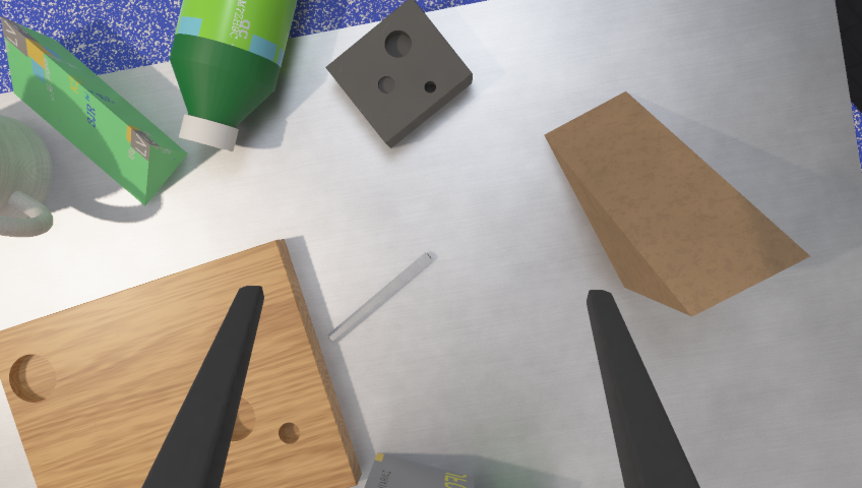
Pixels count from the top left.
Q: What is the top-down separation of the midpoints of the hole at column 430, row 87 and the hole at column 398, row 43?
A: 30 mm
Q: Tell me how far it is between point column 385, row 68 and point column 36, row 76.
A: 199 mm
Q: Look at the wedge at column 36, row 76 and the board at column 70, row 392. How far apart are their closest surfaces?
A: 45 mm
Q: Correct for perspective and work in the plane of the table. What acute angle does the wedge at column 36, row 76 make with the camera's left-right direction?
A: 41 degrees
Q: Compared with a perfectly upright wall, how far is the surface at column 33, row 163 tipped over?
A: 0 degrees
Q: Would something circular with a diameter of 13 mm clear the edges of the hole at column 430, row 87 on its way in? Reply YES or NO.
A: NO
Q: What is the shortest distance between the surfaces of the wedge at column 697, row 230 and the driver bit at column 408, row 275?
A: 93 mm
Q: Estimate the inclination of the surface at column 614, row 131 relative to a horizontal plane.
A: 50 degrees
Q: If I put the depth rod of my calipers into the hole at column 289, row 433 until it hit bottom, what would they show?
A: 10 mm
